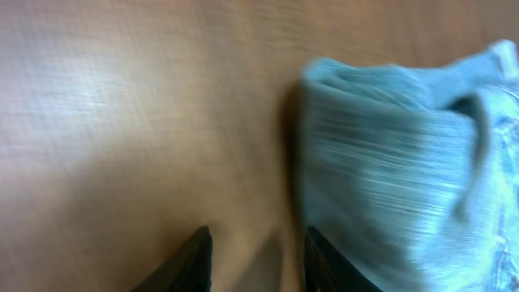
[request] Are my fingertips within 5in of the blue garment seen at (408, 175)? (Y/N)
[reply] Y
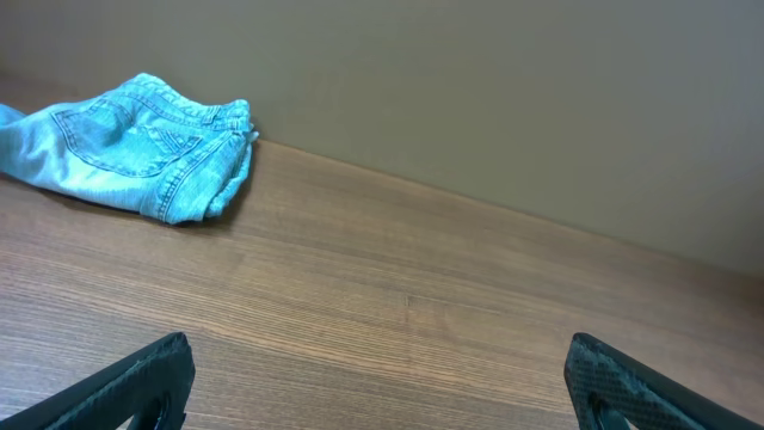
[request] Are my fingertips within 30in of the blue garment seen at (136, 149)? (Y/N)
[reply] Y
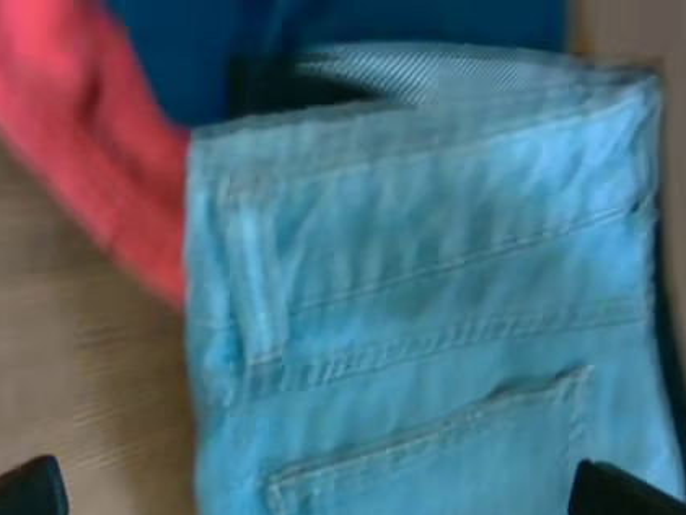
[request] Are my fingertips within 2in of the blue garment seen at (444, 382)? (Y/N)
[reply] N
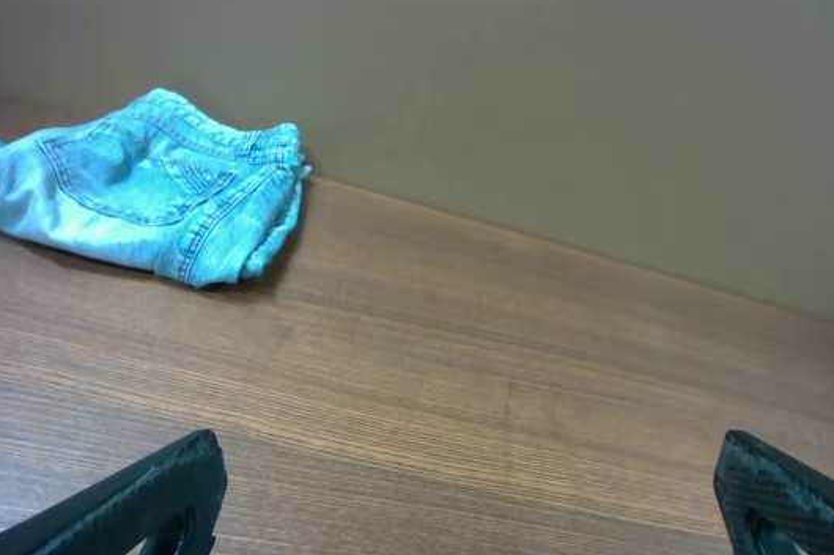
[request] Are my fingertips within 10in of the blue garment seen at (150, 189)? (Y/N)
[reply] N
